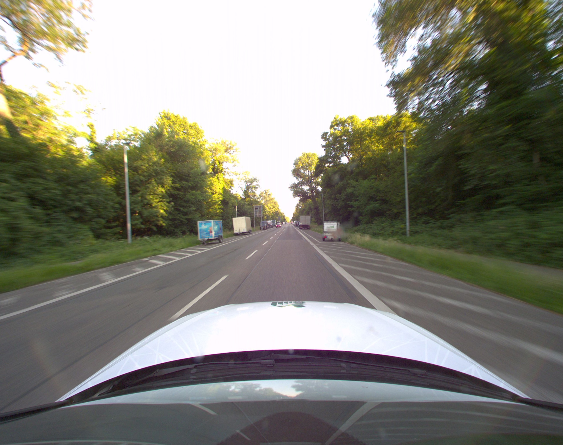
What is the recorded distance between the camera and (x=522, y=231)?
27.3ft

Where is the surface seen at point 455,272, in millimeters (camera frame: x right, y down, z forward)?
(4905, 1467, 6070)

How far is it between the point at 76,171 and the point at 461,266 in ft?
80.8

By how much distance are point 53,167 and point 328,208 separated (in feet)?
128

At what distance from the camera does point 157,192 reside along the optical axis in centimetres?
2283

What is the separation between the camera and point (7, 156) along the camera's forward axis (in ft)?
39.9

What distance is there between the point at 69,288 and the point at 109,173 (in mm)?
22172

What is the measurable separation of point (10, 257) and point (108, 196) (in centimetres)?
1000

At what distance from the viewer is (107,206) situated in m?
16.8

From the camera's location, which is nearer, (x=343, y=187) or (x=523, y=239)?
(x=523, y=239)

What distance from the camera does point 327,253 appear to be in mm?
10828

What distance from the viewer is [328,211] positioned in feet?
143

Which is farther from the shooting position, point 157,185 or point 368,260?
point 157,185

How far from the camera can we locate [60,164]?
49.9 ft

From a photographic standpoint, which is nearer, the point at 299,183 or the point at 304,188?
the point at 304,188

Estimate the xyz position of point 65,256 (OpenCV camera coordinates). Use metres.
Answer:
(-12.18, 1.95, 11.65)

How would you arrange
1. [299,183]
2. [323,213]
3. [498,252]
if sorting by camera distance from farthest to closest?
[299,183]
[323,213]
[498,252]

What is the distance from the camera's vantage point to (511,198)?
11569 millimetres

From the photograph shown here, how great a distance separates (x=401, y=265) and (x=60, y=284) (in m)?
11.5

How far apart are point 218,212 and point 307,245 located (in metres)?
26.9

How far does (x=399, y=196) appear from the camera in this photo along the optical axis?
21.3 m

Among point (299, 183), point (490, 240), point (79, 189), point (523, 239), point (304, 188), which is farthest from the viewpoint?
point (299, 183)

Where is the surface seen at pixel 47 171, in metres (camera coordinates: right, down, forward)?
(-14.50, -2.98, 12.83)
